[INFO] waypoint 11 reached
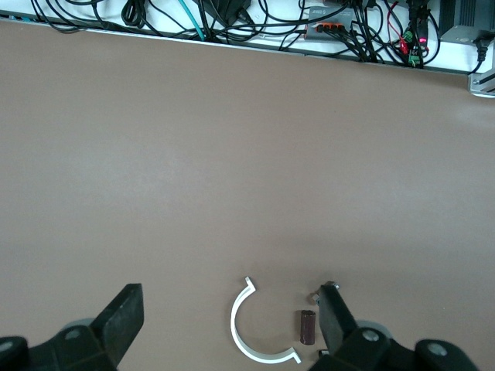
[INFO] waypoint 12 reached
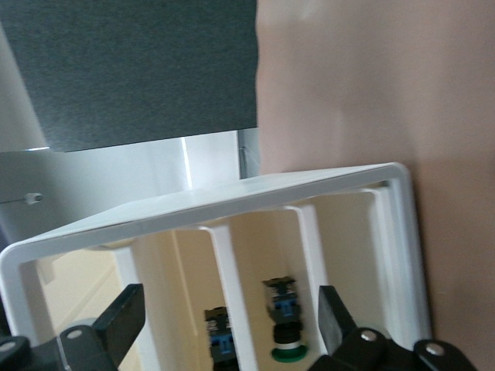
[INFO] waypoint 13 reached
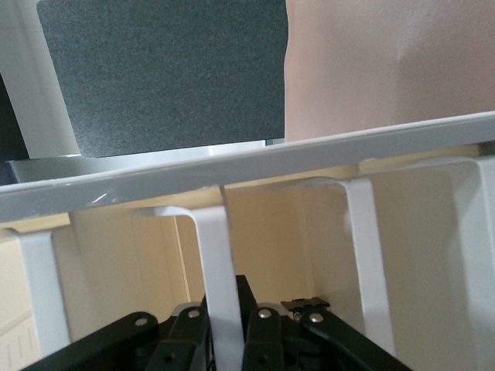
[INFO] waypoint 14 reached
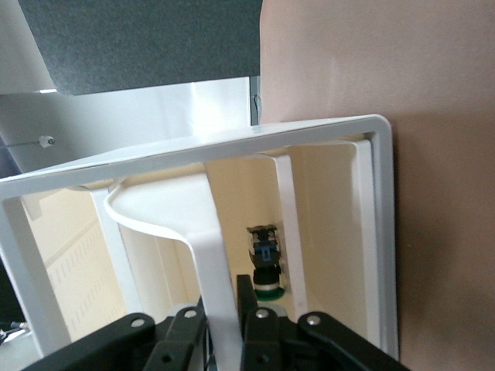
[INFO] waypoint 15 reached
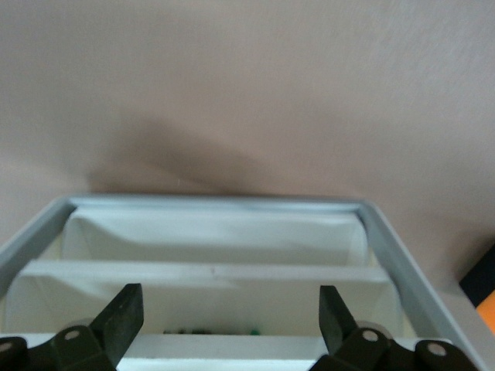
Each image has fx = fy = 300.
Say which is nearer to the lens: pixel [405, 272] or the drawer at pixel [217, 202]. pixel [405, 272]
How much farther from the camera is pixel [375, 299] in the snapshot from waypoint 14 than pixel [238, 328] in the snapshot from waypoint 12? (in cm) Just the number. 5
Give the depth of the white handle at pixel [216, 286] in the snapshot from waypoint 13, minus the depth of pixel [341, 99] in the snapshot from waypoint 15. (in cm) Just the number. -11
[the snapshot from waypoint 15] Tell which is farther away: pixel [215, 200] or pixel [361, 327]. pixel [215, 200]
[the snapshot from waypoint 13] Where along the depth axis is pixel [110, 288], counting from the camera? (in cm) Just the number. 15
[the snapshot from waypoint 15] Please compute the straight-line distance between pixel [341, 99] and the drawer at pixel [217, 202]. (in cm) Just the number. 13
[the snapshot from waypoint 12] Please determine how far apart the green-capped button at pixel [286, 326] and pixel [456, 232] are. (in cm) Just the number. 18
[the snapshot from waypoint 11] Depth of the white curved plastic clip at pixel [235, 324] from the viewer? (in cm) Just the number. 62
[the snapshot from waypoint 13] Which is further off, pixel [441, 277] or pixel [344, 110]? pixel [344, 110]
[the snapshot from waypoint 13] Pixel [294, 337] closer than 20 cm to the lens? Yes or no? Yes
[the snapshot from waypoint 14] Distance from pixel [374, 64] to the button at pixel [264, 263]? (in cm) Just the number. 22
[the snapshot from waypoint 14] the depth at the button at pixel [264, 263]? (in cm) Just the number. 32
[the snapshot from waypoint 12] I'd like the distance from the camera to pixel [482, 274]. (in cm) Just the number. 20
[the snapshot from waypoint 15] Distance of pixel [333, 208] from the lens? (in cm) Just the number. 26
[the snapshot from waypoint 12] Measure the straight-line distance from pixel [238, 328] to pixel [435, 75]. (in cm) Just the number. 23
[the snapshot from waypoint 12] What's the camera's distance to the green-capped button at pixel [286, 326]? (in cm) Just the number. 30
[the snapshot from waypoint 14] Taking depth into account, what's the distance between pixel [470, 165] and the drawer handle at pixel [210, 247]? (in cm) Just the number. 16
